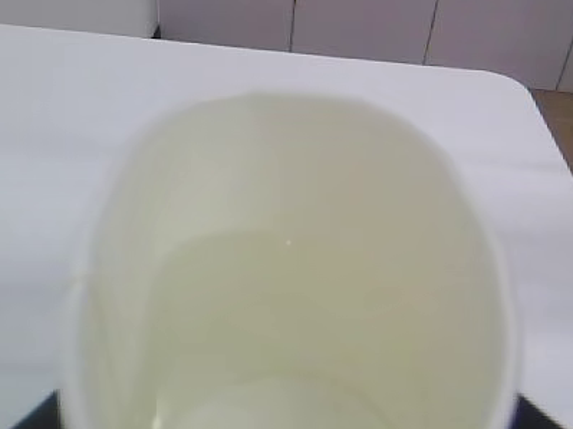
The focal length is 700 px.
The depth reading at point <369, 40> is two hundred thirteen centimetres.
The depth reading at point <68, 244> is thirty-two centimetres.
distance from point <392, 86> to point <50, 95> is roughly twenty-two centimetres
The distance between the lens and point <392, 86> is forty-seven centimetres.
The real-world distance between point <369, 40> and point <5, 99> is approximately one hundred eighty-two centimetres.
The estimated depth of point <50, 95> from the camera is forty-three centimetres.
